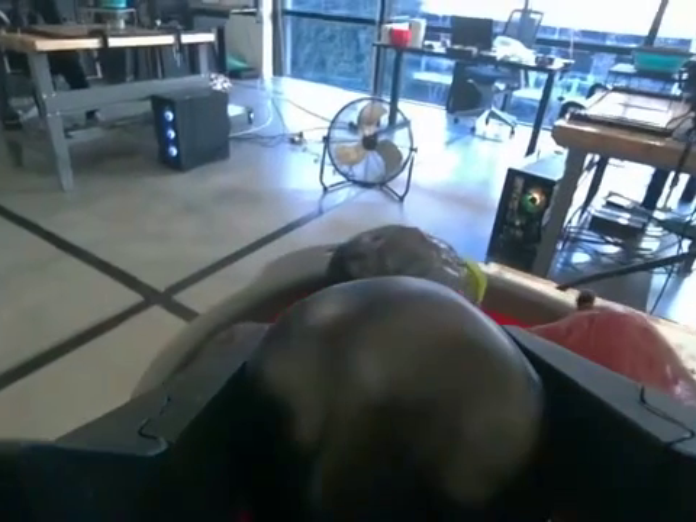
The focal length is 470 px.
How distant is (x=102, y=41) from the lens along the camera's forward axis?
2.488 metres

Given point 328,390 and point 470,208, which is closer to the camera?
point 328,390

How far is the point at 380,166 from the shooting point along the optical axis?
9.716ft

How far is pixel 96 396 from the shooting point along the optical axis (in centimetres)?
138.3

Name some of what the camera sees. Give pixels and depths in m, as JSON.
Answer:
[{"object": "dark rounded fruit", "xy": [389, 364], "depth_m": 0.073}]

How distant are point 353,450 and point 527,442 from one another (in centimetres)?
2.7

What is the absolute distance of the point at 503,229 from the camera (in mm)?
2307

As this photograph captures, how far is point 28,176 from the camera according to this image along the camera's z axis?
9.109 feet

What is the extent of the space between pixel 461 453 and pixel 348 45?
4.899 meters

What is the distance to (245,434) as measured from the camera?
83 millimetres

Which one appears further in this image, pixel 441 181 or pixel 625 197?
pixel 441 181

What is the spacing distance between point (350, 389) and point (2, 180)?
3341 millimetres

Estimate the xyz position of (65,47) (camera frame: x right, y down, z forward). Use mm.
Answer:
(-1409, -1068, 2333)

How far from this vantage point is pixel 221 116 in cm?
319.2

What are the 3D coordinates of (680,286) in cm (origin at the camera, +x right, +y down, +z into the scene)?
(154.1, 11.8, 215.2)

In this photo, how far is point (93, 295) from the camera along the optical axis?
181.9cm

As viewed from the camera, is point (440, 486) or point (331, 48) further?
point (331, 48)

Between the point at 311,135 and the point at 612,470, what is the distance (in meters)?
3.918
